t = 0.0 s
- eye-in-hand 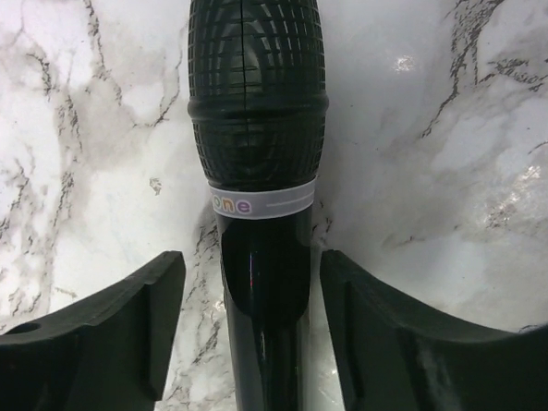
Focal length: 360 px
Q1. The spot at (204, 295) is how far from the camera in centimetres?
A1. 17.2 cm

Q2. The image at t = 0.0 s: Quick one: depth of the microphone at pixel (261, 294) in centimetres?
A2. 11.9 cm

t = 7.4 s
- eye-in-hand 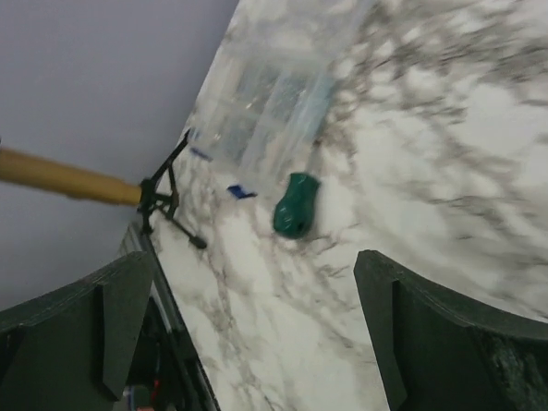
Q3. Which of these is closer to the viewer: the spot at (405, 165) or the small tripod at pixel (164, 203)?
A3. the spot at (405, 165)

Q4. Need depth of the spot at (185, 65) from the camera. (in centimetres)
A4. 60.0 cm

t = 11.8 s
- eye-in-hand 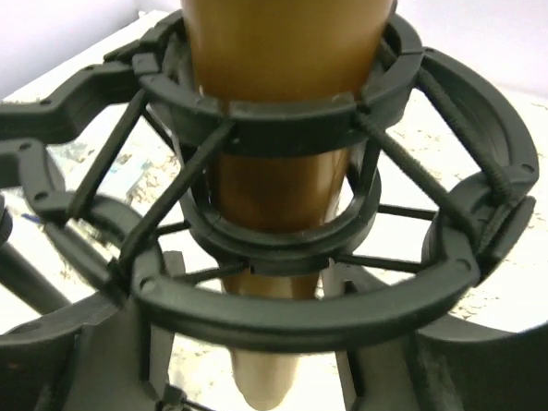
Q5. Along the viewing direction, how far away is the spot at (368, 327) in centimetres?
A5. 5.0 cm

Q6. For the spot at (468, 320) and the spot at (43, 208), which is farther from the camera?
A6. the spot at (468, 320)

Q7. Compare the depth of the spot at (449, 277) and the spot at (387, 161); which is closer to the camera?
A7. the spot at (449, 277)

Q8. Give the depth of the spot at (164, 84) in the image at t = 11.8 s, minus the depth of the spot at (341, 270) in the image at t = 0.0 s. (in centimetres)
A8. -4.9 cm

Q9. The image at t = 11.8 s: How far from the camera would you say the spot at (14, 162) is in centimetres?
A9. 7.0 cm

